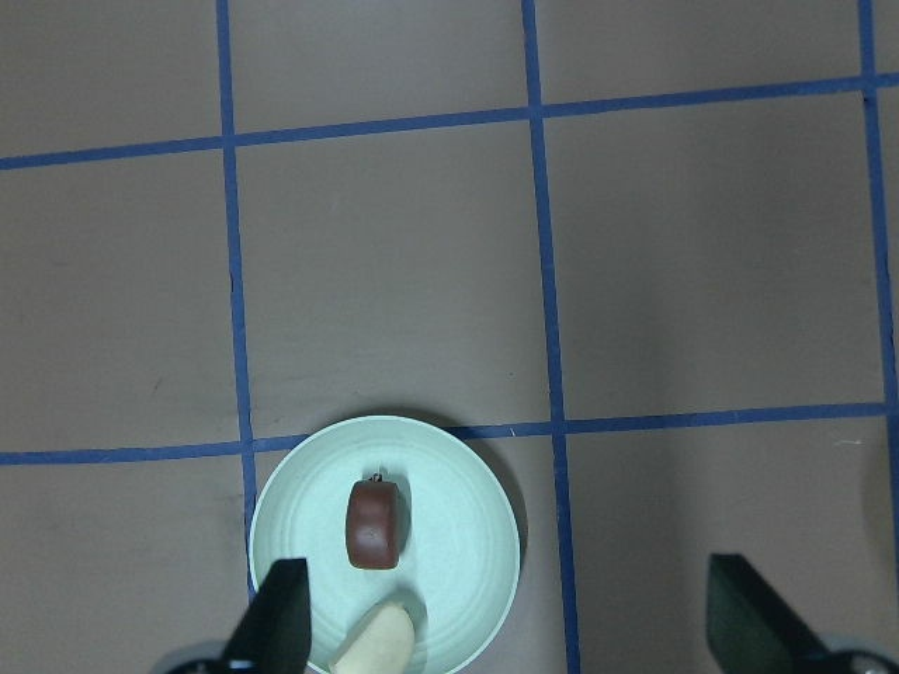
Question: Can I get the width of the brown bun at pixel (374, 523)?
Answer: About 0.036m.

Question: From the image, estimate how long the brown bun at pixel (374, 523) really is.
Answer: About 0.063m.

Question: what is distance of the brown bun at pixel (374, 523) to the camera
Answer: About 0.462m.

Question: Next, the distance between the brown bun at pixel (374, 523) and the cream bun at pixel (377, 645).
Answer: About 0.086m.

Question: What depth would a depth sensor at the camera report for the cream bun at pixel (377, 645)?
Answer: About 0.460m.

